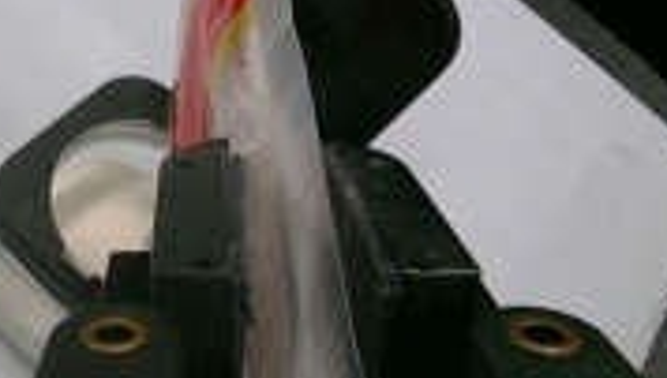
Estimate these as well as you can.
What depth would a depth sensor at the camera report for the spot at pixel (462, 301)?
=> 83 millimeters
Give me the depth of the spot at pixel (215, 353).
=> 81 millimeters
So how far away from us is the spot at pixel (440, 357) in this picture?
=> 84 millimeters
In this picture, how far from the camera is the spot at pixel (635, 43)?
=> 1205 millimeters
What's the length of the vector from the spot at pixel (440, 357) to the spot at pixel (462, 301)?
=> 6 millimeters
Looking at this photo, what's the depth of the spot at pixel (13, 286)?
=> 238 millimeters
How far away from the viewer does the spot at pixel (653, 218) sit?
=> 458 millimeters
What's the depth to the spot at pixel (616, 207)?
=> 449 millimeters
